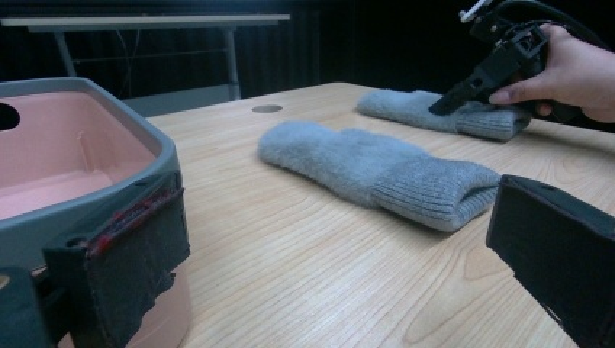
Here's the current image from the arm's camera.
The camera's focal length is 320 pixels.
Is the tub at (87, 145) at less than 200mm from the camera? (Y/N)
N
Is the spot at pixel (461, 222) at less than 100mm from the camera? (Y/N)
N
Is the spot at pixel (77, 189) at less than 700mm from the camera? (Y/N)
Y
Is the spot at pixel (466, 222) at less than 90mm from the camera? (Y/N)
N
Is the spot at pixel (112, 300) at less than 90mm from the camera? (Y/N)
Y
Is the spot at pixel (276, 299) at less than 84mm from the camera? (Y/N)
N
